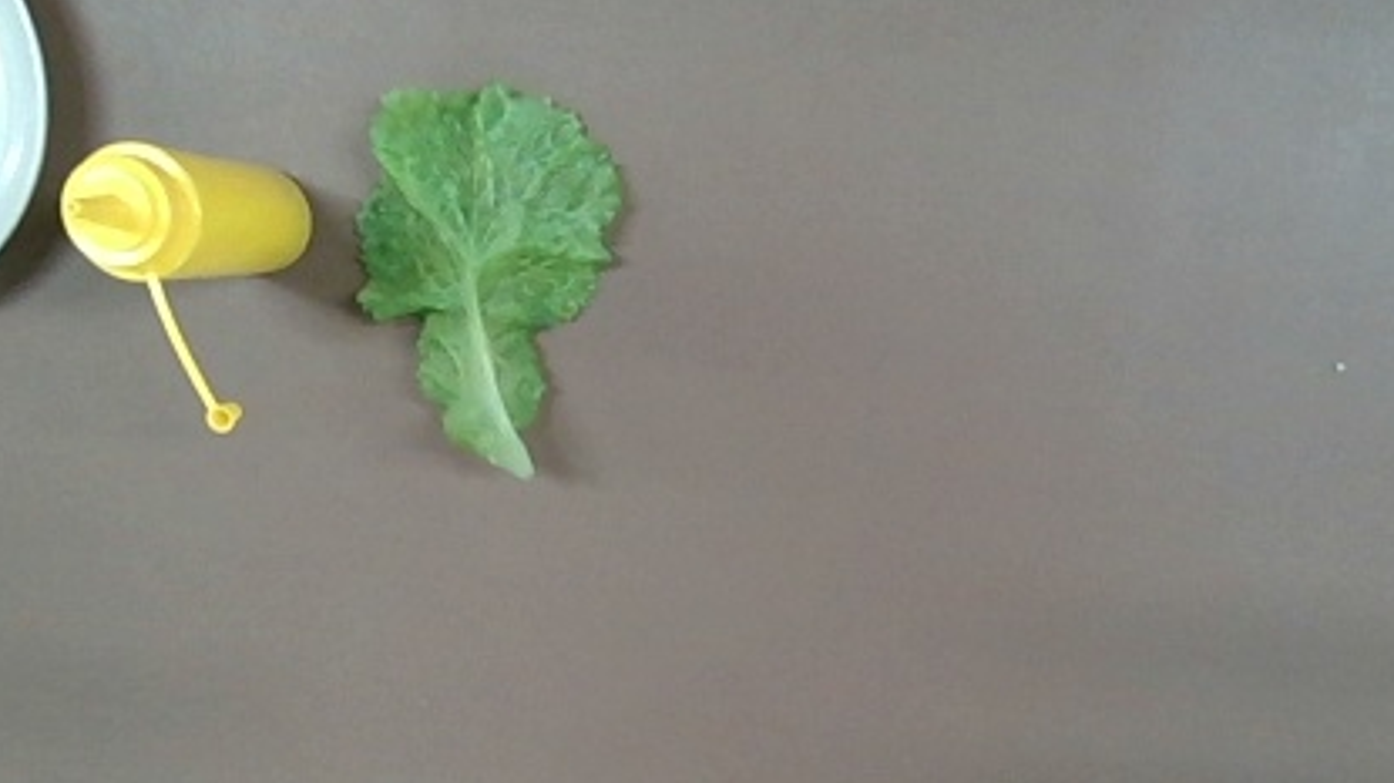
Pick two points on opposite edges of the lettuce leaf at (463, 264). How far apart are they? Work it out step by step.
Physical size ≈ 13.5 cm
Edges: (420, 382), (527, 96)
Apparent size = √((527 − 420)² + (382 − 96)²) = 305 px
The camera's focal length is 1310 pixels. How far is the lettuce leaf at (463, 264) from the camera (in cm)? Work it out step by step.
Distance = focal length × physical size ÷ apparent size = 1310 × 13.5 ÷ 305 = 58.0 cm
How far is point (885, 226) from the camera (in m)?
0.583
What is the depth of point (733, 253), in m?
0.589
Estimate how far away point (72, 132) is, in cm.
58.7
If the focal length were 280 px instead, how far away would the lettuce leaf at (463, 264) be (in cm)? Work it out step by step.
Distance = focal length × physical size ÷ apparent size = 280 × 13.5 ÷ 305 = 12.4 cm
